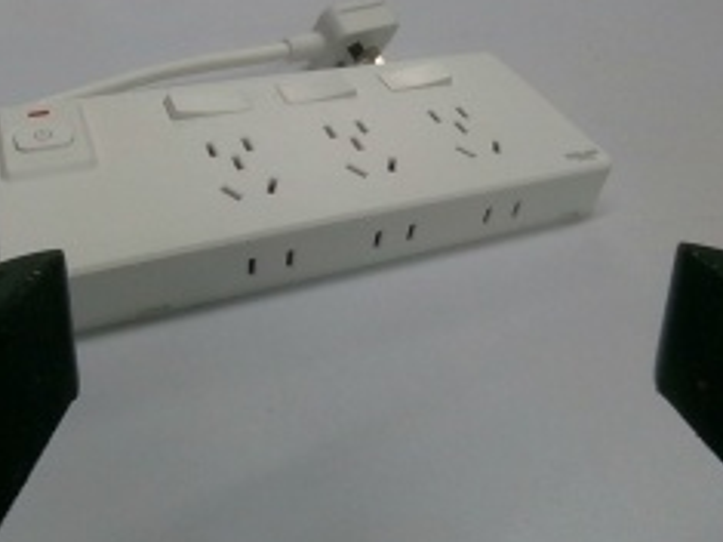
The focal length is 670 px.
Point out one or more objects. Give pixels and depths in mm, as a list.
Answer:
- power strip (290,177): 218 mm
- plug (352,26): 286 mm

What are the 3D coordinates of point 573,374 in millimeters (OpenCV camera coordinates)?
(64, 31, 213)

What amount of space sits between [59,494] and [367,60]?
0.221 metres

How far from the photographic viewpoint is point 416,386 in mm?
200

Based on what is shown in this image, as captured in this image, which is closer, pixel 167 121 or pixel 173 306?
pixel 173 306

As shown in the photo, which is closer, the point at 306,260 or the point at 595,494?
the point at 595,494

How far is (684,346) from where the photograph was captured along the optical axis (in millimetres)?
97

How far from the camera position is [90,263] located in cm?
18.0

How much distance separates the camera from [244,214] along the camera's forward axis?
0.666 ft

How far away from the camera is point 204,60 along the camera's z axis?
26.8 cm

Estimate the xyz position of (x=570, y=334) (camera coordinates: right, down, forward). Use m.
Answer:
(0.067, 0.020, 0.224)

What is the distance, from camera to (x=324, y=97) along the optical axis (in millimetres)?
254

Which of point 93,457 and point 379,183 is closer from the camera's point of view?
point 93,457

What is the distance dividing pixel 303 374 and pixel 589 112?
0.211 meters

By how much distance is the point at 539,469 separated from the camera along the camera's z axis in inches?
7.39

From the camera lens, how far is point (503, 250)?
24.8 centimetres

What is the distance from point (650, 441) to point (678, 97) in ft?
0.723

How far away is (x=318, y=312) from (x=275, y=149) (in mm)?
59
